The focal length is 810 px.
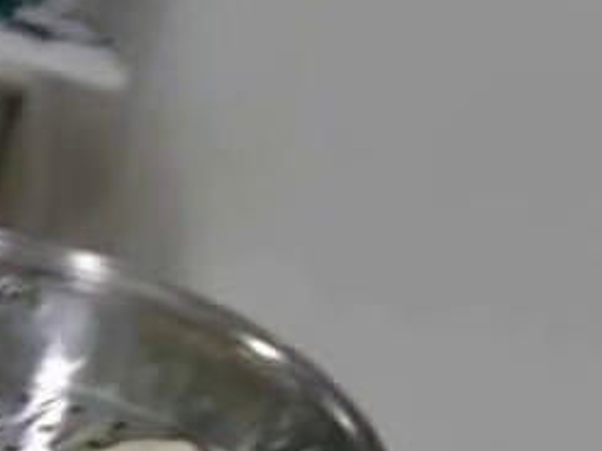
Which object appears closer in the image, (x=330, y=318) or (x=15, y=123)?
(x=330, y=318)

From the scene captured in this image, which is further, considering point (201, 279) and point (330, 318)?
point (201, 279)

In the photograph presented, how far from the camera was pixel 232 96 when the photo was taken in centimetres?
102.0

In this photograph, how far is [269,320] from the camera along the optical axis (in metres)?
0.861

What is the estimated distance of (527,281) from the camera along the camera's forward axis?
569 mm

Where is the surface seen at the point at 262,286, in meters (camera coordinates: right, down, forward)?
(-0.037, 0.065, 0.882)

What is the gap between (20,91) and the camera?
1725 mm

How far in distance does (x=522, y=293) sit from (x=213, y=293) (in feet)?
1.560

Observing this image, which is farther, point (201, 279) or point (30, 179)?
point (30, 179)

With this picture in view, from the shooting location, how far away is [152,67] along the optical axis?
48.76 inches

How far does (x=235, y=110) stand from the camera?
100.6cm

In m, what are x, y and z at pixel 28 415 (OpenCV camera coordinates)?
(-0.129, 0.093, 0.428)

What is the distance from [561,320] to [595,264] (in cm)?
4.7

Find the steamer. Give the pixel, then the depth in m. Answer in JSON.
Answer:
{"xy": [174, 364], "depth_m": 0.460}

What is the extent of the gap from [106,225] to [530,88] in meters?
0.814

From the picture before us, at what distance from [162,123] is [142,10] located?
22.7 centimetres

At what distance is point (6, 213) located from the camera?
171.1 cm

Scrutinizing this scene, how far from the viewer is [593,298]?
515 millimetres
